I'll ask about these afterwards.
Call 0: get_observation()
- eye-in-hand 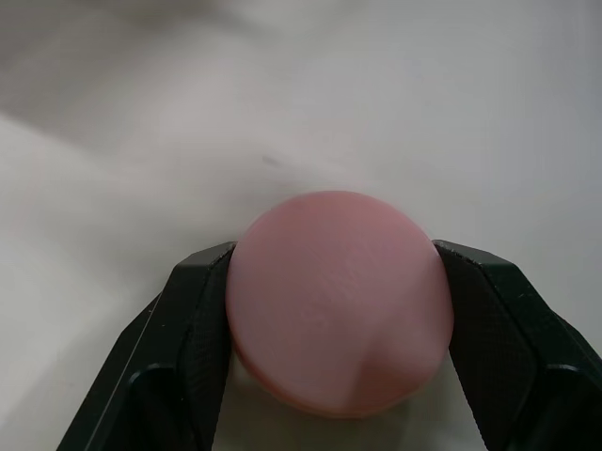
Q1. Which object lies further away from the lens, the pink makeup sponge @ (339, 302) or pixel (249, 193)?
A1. Pixel (249, 193).

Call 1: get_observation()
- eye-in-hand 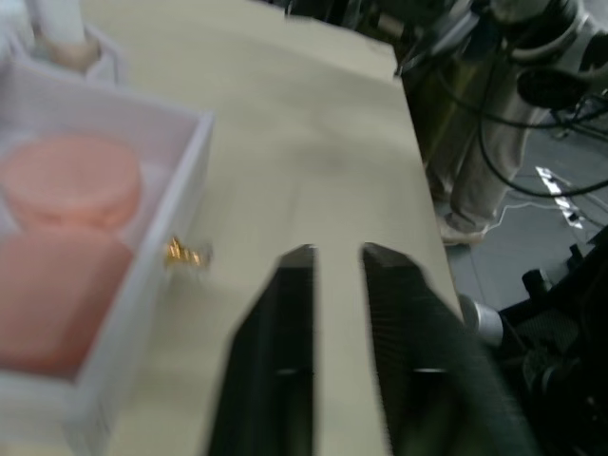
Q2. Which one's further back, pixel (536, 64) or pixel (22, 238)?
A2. Pixel (536, 64).

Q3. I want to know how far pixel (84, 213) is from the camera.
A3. 20.6 cm.

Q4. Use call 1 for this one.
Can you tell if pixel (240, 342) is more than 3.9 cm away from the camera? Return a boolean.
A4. True

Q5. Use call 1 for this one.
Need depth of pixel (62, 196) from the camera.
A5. 20.2 cm.

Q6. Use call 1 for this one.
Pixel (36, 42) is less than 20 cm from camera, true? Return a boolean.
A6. False

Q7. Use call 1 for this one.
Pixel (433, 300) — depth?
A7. 7.2 cm.

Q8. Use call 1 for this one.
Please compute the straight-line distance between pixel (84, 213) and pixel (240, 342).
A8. 17.9 cm.

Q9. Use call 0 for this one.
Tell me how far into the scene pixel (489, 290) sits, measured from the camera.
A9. 6.7 cm.

